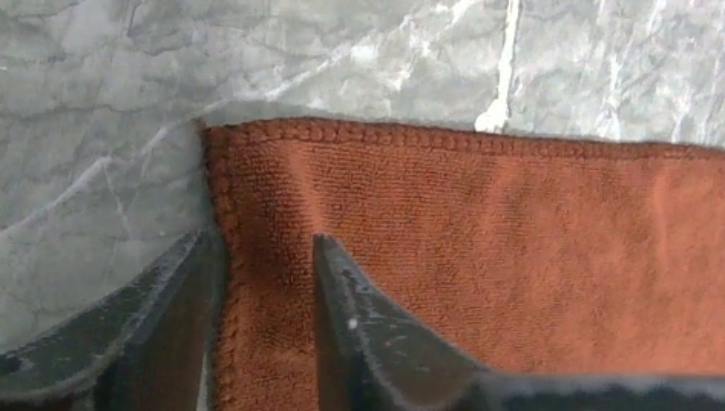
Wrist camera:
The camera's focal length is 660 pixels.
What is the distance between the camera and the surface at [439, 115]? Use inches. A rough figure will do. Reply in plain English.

Looking through the camera, the surface at [439, 115] is about 8 inches away.

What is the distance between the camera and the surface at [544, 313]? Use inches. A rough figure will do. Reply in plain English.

Looking through the camera, the surface at [544, 313] is about 9 inches away.

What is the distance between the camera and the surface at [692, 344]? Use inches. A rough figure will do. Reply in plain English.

Looking through the camera, the surface at [692, 344] is about 12 inches away.

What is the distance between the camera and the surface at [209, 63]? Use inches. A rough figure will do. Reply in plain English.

Looking through the camera, the surface at [209, 63] is about 6 inches away.

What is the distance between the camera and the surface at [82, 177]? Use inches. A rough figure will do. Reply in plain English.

Looking through the camera, the surface at [82, 177] is about 5 inches away.

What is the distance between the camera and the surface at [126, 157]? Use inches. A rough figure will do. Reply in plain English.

Looking through the camera, the surface at [126, 157] is about 6 inches away.

